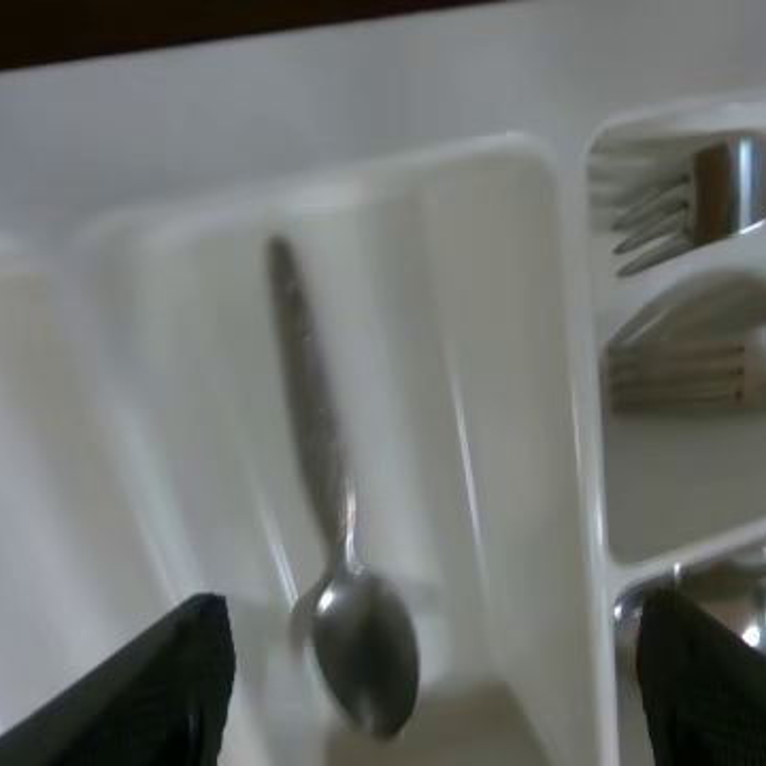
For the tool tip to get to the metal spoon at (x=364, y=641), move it 2.1 cm to the left, 8.3 cm down and 7.7 cm forward.
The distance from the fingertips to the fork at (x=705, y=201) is 13.8 cm.
